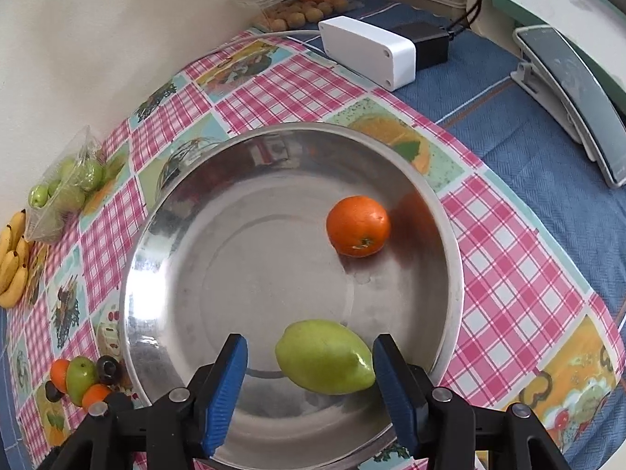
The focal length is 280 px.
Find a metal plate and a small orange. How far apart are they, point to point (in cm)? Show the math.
Metal plate: pixel (235, 251), depth ≈ 21.1 cm
Small orange: pixel (359, 226), depth ≈ 15.7 cm
Difference across the image ≈ 8.5 cm
Depth difference = 21.1 - 15.7 = 5.4 cm
Total distance = √(difference across the image² + depth difference²) = √(8.5² + 5.4²) = 10.1 cm
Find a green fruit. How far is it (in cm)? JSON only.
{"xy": [320, 355], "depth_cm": 13.2}
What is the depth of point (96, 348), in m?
0.23
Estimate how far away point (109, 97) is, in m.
0.33
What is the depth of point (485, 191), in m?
0.17
